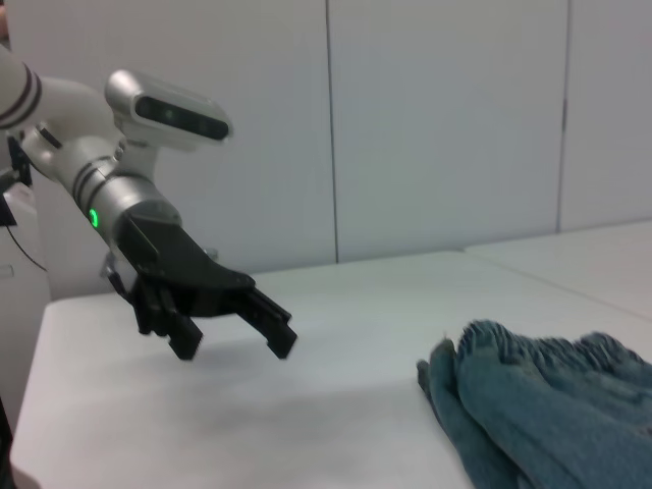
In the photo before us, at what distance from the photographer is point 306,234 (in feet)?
2.91

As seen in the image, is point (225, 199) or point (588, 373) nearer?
point (588, 373)

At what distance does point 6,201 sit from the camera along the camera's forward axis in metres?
1.56

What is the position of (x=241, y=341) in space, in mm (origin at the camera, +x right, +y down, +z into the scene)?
(-92, 97, 626)

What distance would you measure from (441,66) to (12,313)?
4.069ft

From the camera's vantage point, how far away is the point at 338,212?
896mm

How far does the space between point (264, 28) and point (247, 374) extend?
0.47 metres

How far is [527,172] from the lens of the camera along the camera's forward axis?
0.99m

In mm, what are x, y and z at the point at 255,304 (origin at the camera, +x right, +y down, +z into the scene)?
(-56, 42, 443)

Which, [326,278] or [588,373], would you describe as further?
[326,278]

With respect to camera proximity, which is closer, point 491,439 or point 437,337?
point 491,439

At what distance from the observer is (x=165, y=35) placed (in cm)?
76.4

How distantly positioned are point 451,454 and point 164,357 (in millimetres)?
303

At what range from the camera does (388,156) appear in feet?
2.95

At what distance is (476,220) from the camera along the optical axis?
3.218ft

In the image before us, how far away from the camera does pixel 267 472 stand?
1.321 feet

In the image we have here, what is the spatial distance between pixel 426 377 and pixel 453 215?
1.612 feet

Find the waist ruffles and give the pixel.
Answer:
(510,366)
